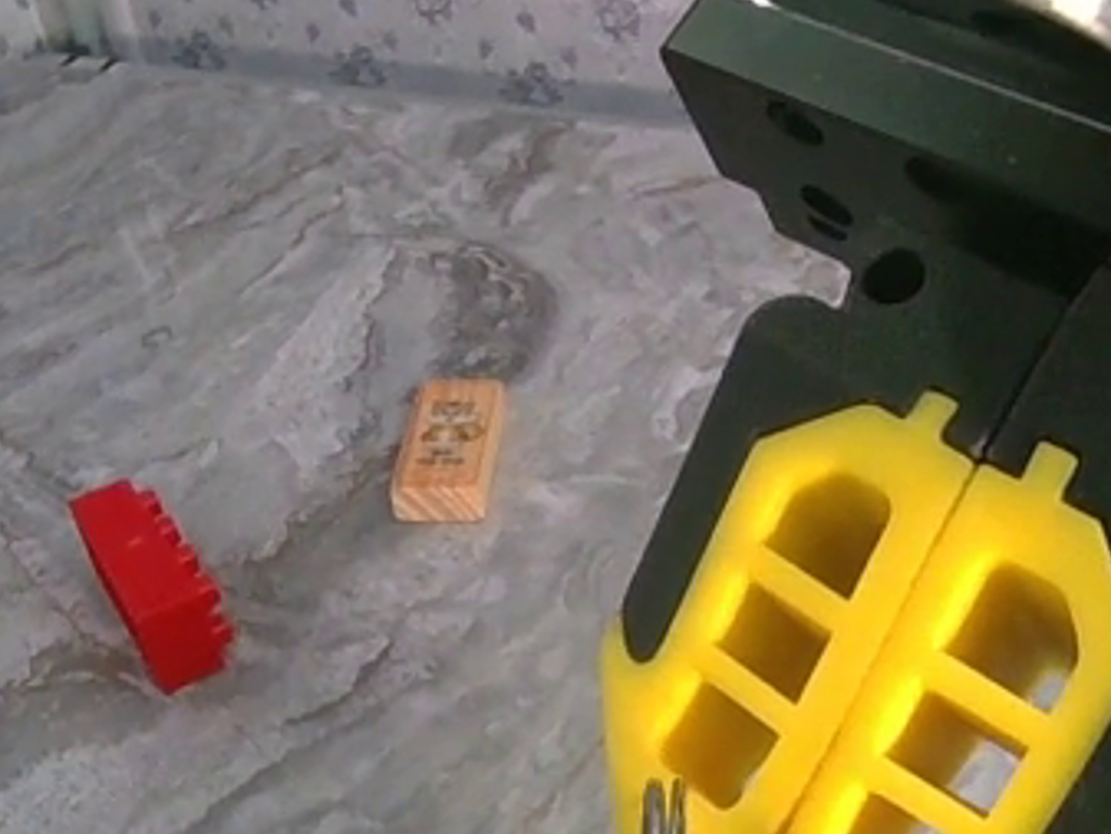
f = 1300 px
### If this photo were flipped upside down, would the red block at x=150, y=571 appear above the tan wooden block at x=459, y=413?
yes

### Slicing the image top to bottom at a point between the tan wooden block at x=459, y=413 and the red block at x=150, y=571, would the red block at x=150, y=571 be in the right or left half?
left

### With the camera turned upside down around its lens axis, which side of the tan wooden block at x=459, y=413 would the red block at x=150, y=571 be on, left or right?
right

